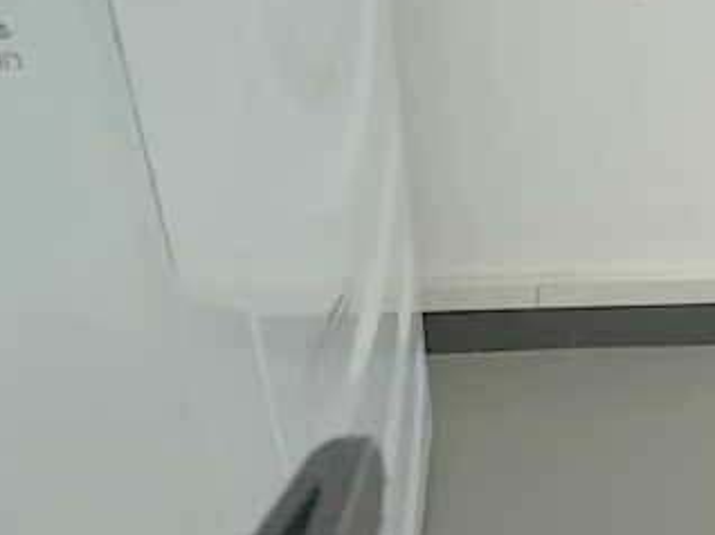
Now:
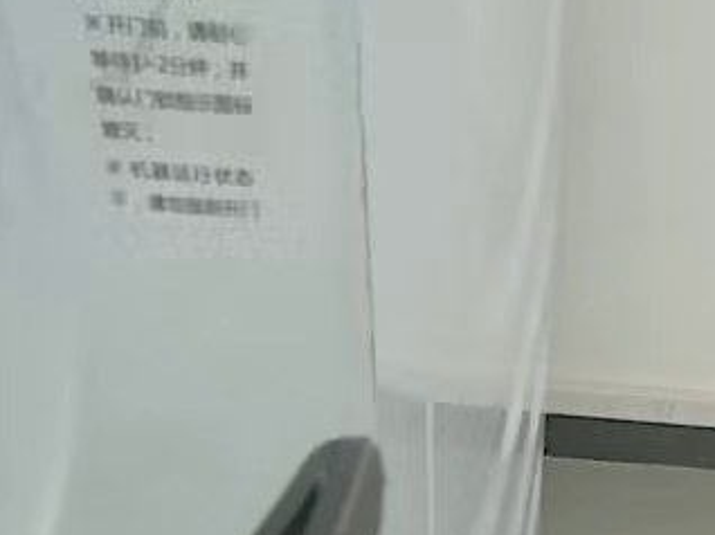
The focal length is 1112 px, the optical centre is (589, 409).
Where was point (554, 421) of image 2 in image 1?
[431, 318]
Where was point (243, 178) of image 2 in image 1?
[0, 31]
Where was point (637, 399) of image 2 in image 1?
[511, 286]
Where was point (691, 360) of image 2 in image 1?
[560, 245]
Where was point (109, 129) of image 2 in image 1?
out of view
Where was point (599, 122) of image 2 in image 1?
[437, 15]
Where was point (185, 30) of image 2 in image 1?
out of view
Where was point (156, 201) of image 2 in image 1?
out of view
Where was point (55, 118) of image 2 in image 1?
out of view
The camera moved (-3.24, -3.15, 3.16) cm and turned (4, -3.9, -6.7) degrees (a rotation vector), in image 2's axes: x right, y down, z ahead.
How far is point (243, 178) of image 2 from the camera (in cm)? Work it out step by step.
In image 1: (0, 31)
Lens distortion: small
Without the rotation = (0, 31) rotated by (-4, 3.9, 6.7) degrees = (146, 68)
Parallax in y = 68 - 178 = -110 px
Pixels from centre = 68 - 409 = -341 px
Depth = (focal length · move down - pixels from centre · move ahead) / parallax = (1112 · (-3.15) - (-341) · 3.16) / (-110) = (-3502.8 - (-1077.56)) / (-110) = -2425.24 / (-110) = 22.0 cm
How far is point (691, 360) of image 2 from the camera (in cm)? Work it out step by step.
In image 1: (560, 245)
Lens distortion: small
Without the rotation = (560, 245) rotated by (-4, 3.9, 6.7) degrees = (650, 326)
Parallax in x = 650 - 691 = -41 px
Pixels from centre = 650 - 589 = 61 px
Depth = (focal length · move right - pixels from centre · move ahead) / parallax = (1112 · (-3.24) - 61 · 3.16) / (-41) = (-3602.88 - 192.76) / (-41) = -3795.64 / (-41) = 92.6 cm
